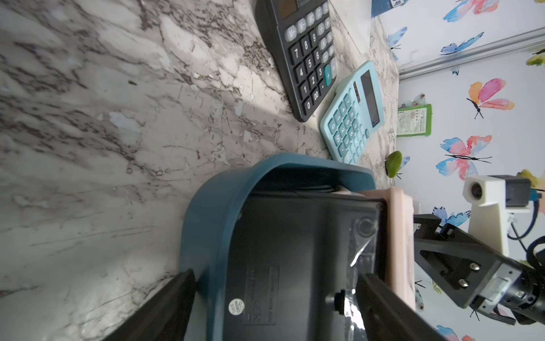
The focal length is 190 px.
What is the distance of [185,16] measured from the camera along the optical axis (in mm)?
127

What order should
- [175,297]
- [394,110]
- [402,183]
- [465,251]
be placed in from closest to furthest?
[175,297]
[465,251]
[394,110]
[402,183]

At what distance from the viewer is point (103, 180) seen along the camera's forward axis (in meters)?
0.099

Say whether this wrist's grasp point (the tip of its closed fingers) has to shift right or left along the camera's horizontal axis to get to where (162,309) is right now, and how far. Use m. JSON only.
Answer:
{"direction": "left", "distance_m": 0.042}

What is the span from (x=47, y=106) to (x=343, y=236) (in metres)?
0.159

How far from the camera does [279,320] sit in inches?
4.39

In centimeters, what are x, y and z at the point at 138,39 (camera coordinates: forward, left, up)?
(10.8, 7.8, 7.1)

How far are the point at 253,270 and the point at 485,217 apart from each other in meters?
0.271

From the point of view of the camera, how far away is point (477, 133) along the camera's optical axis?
58.6cm

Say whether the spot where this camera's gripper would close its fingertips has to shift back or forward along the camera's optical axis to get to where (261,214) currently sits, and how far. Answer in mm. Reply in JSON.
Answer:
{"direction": "forward", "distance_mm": 19}

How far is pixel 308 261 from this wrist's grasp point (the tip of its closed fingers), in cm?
2.8

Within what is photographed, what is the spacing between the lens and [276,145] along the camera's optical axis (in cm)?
19.9

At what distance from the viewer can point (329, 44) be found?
9.55 inches

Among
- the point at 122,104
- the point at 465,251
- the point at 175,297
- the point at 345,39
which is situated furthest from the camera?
the point at 345,39

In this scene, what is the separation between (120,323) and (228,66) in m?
0.172

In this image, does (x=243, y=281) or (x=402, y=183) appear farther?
(x=402, y=183)

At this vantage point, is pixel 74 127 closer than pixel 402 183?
Yes

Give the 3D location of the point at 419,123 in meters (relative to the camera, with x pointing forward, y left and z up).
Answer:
(0.681, -0.516, 0.168)

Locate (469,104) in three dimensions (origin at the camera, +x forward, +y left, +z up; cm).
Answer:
(60.3, -61.3, 20.6)

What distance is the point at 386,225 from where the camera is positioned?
131 millimetres

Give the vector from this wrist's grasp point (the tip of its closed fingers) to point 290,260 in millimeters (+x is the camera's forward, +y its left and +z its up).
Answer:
(18, -9, 2)

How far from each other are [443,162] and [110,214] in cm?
83.8

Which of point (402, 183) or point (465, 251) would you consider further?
point (402, 183)

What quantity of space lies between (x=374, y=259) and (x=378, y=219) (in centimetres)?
2.3

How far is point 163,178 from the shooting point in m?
0.120

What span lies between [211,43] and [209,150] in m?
0.074

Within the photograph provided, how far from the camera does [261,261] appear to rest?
11.2 centimetres
